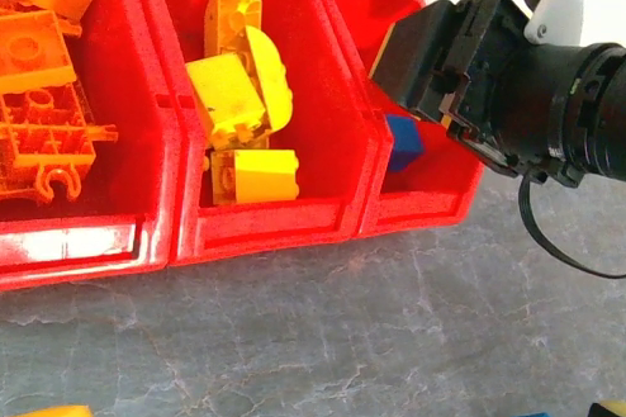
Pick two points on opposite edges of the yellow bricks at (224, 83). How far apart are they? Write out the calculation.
Actual size ≈ 4.1 cm
Edge pixels: (216, 56), (237, 128)
Size in the image = √((237 − 216)² + (128 − 56)²) = 75 px
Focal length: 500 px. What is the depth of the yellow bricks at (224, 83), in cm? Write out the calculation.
Depth = focal length × actual size ÷ size in the image = 500 × 4.1 ÷ 75 = 27.3 cm
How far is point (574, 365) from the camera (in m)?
0.460
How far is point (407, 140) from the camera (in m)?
0.386
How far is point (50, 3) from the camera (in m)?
0.230
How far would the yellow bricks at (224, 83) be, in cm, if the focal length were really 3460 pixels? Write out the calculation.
Depth = focal length × actual size ÷ size in the image = 3460 × 4.1 ÷ 75 = 189.1 cm
